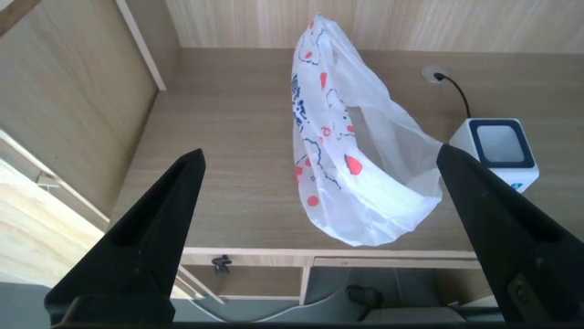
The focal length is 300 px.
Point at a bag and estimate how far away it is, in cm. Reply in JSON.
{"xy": [386, 184], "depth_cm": 37.0}
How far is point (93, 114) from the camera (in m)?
0.459
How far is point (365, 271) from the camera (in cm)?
112.5
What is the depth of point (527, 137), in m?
0.569
